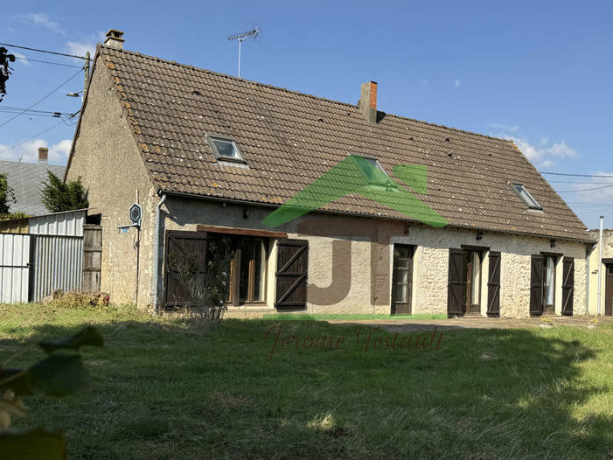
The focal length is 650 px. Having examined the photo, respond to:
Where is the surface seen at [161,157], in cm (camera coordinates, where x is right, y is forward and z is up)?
(-293, 1361, 146)

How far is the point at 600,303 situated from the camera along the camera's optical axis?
846 inches

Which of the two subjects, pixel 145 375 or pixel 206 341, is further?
pixel 206 341

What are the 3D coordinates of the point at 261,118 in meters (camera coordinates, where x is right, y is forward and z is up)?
(-1.13, 16.82, 2.82)

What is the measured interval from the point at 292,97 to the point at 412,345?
33.0 ft

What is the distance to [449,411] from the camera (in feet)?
19.4

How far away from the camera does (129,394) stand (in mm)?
6086

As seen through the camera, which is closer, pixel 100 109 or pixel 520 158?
pixel 100 109

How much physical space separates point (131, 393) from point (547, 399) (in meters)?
4.16

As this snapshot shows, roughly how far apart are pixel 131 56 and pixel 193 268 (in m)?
6.75

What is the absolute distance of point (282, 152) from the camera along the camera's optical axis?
16.0 metres

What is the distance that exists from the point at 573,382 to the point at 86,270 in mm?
11627

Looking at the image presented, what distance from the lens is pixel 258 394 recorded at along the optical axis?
628 cm

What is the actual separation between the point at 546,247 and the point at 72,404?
16.8 meters

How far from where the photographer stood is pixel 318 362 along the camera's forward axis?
832 cm

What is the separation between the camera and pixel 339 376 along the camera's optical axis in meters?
7.47

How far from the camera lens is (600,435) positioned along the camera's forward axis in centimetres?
526

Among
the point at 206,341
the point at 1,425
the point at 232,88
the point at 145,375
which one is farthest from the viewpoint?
the point at 232,88

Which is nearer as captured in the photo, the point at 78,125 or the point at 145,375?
the point at 145,375

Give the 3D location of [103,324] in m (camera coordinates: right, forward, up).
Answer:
(-3.47, 11.46, -1.62)

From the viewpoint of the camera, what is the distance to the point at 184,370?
7.42 metres

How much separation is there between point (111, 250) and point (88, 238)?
0.97m

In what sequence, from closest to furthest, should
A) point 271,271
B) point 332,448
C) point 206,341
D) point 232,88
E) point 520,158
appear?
1. point 332,448
2. point 206,341
3. point 271,271
4. point 232,88
5. point 520,158
